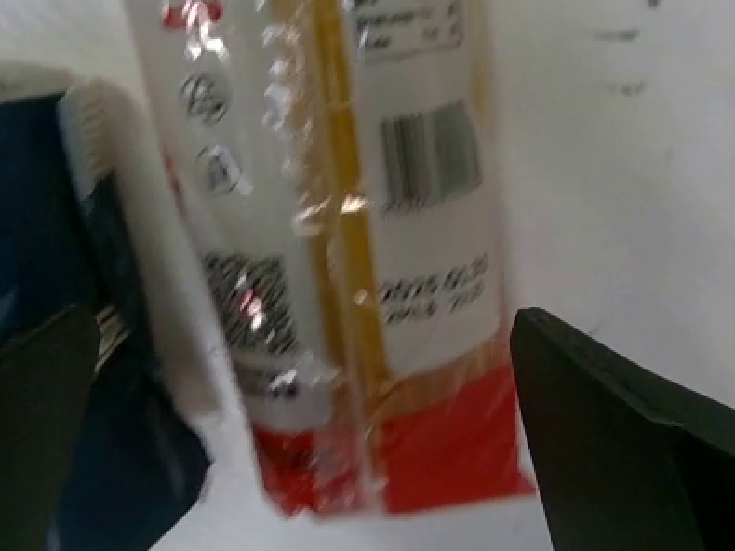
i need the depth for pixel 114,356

169 mm

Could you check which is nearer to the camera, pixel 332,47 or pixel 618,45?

pixel 332,47

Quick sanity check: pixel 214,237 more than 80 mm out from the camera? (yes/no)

yes

